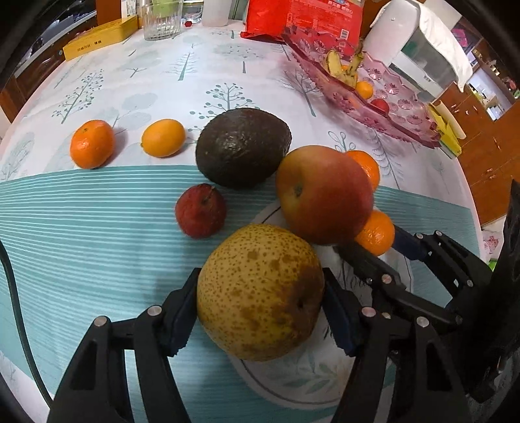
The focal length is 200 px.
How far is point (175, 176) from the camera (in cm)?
14.6
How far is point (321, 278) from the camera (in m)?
0.094
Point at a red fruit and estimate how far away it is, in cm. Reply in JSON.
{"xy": [201, 207], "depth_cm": 11.5}
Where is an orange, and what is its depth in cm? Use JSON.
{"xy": [163, 138], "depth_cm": 12.9}
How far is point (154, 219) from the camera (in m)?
0.132
